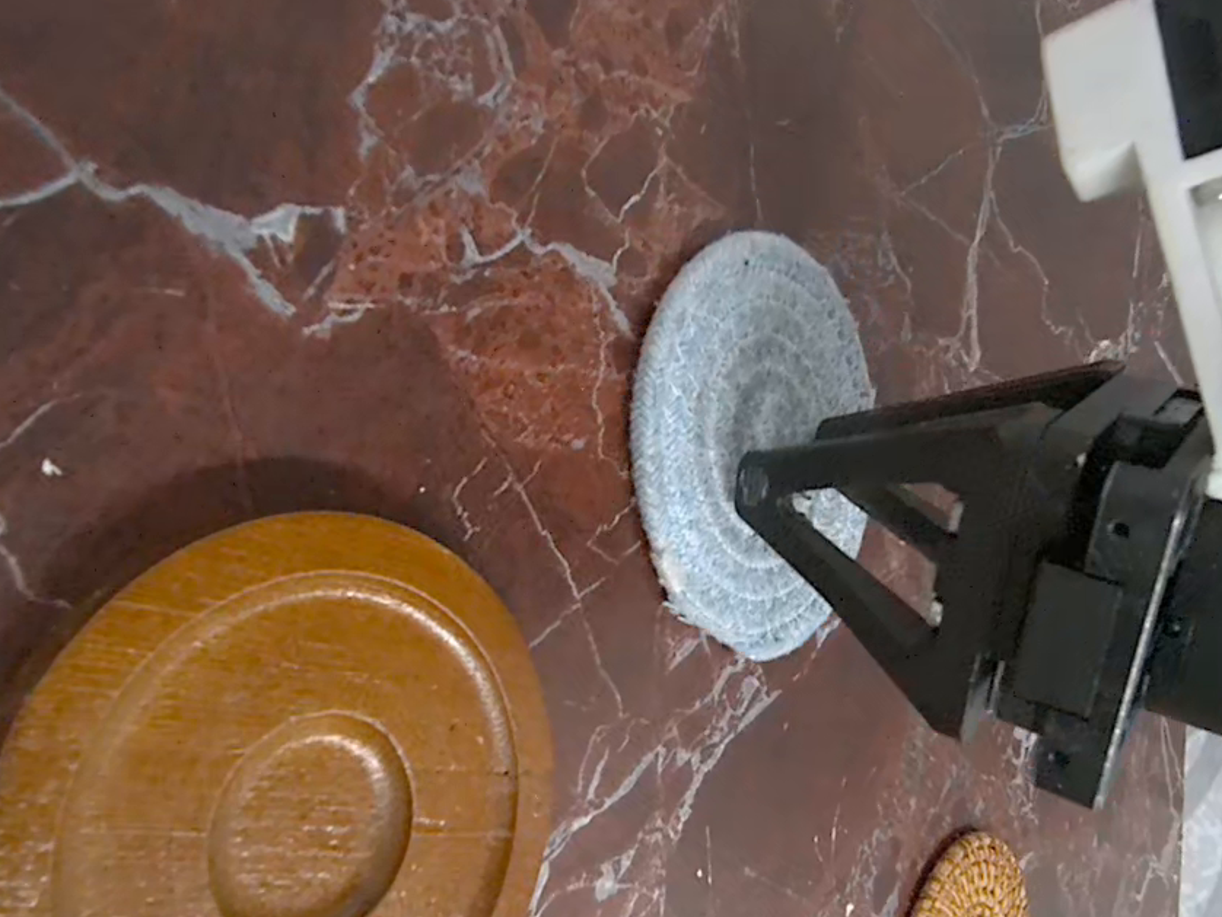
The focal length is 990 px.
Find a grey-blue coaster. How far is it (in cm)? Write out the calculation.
Location: (748, 366)
Endpoints: (703, 630), (786, 240)
Apparent span = sqrt((786 - 703)^2 + (630 - 240)^2) = 399 px
Real span ≈ 10.3 cm
Depth = focal length * real span / apparent span = 990 * 10.3 / 399 = 25.6 cm
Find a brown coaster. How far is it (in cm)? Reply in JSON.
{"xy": [261, 821], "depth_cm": 17.7}
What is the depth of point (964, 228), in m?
0.35
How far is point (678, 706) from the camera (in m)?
0.26
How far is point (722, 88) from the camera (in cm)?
25.8
